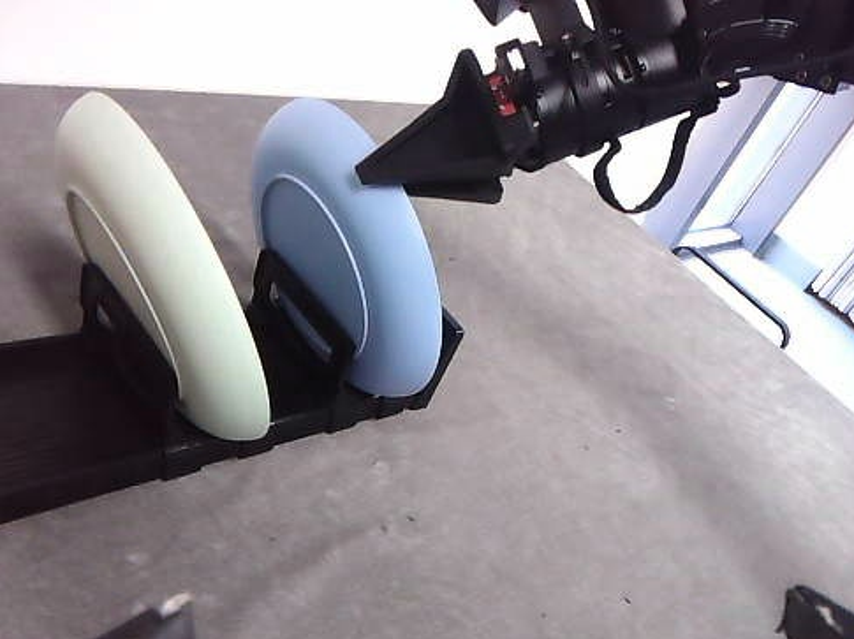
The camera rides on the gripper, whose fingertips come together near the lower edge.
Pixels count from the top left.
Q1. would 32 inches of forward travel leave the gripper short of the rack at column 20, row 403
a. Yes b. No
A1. b

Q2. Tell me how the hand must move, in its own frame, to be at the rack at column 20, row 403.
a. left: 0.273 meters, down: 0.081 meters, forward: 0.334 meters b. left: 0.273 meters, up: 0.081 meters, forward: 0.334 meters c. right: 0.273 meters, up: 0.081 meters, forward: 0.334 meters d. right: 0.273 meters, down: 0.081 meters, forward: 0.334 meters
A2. a

